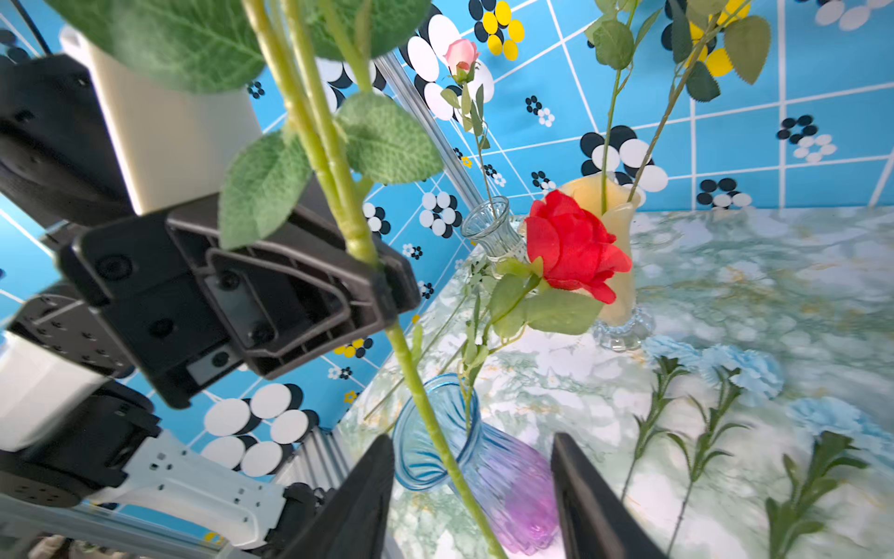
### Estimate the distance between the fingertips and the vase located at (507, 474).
0.268 metres.

